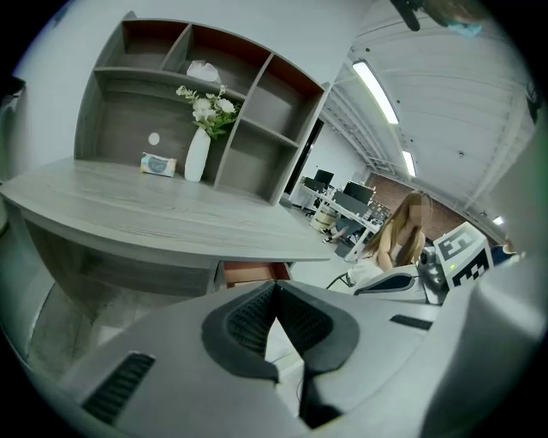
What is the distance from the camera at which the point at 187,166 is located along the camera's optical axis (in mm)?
394

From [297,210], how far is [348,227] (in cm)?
156.8

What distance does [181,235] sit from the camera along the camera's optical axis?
188 mm

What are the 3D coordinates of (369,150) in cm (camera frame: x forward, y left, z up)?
(338.5, -309.4, 223.7)

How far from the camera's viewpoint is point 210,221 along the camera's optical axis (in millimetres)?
259

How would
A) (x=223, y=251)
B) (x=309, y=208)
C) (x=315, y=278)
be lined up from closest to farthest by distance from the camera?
(x=223, y=251) < (x=315, y=278) < (x=309, y=208)

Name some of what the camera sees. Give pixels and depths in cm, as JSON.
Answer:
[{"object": "drawer", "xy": [253, 275], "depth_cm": 34.5}]

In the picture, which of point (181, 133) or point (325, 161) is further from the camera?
point (325, 161)

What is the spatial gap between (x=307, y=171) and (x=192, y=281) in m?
3.67

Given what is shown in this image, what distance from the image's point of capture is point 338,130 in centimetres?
303.8

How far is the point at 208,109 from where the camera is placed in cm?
30.8

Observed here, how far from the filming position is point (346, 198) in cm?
227.2

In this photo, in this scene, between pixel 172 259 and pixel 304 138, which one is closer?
pixel 172 259

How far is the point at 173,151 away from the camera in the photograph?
0.40 m

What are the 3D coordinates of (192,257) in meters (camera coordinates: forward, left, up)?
(0.173, 0.126, -0.058)

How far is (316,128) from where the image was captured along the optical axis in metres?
3.01

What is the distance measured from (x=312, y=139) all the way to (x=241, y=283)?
3821 millimetres

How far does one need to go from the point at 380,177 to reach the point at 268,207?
564.0 centimetres
